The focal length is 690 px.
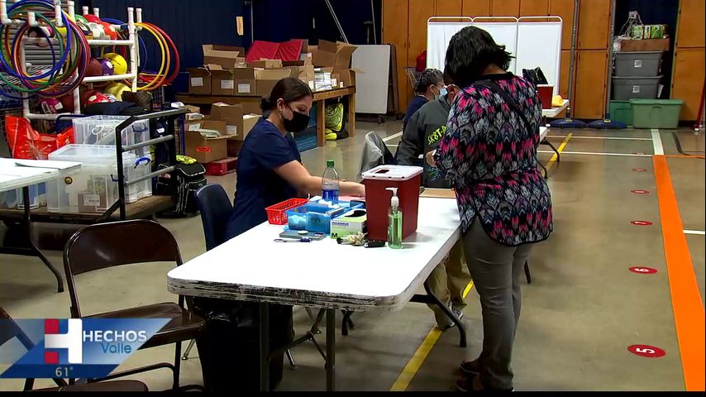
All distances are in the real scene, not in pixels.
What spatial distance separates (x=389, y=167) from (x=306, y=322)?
1364mm

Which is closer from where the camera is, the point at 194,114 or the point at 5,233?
the point at 5,233

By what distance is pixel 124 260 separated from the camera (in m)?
2.77

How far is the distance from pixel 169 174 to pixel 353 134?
5.58 m

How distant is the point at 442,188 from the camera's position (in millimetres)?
3816

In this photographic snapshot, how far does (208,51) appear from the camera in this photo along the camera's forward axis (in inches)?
362

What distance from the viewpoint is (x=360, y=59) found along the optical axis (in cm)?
1337

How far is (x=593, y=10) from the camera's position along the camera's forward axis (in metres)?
12.1

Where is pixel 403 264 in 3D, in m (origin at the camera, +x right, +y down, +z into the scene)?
(0.17, 0.22, 2.31)

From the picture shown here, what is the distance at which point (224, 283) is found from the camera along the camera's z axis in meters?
2.12

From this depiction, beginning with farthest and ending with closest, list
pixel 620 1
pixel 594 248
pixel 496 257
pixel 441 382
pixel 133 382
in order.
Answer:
pixel 620 1 → pixel 594 248 → pixel 441 382 → pixel 496 257 → pixel 133 382

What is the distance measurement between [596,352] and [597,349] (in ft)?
0.14

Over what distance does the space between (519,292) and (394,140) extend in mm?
8013

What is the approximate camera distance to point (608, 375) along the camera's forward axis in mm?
3127

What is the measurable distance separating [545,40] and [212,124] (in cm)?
587

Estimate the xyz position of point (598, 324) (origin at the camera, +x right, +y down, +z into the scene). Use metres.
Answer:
(1.33, 0.68, 3.72)

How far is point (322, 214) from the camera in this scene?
270 cm

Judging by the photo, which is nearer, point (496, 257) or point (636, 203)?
point (496, 257)

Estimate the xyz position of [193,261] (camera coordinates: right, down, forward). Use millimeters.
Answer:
(-539, 213, 2324)

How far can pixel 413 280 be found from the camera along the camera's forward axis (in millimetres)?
2150

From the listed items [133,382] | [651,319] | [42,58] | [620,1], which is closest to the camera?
[133,382]

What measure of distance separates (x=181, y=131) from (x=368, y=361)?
4.82 m
